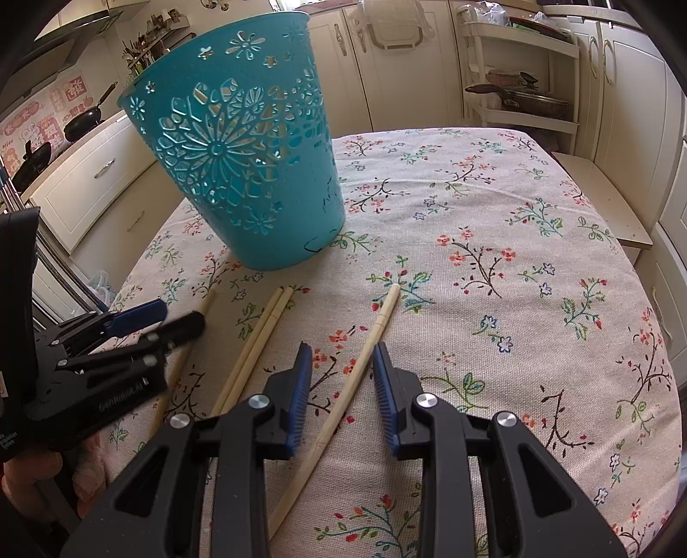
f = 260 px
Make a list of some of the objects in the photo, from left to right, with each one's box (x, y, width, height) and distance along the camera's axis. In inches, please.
- teal plastic basket: [118, 12, 227, 258], 3.9 in
- wooden chopstick: [211, 287, 72, 129], 5.0 in
- wooden chopstick: [222, 287, 72, 127], 5.2 in
- white kitchen cabinet: [351, 0, 112, 131], 28.7 in

